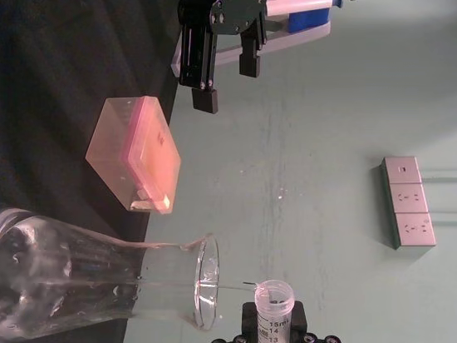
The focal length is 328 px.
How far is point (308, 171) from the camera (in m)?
0.902
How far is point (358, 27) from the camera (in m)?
1.170
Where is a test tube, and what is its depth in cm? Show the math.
Location: (273, 316)
Edge pixels: (258, 328), (290, 328)
Size in pixels = 290 − 258 = 32 px
Actual size ≈ 1.4 cm
Depth = focal length × actual size / size in pixels = 328 × 1.4 / 32 = 14.3 cm
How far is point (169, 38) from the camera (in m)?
0.531
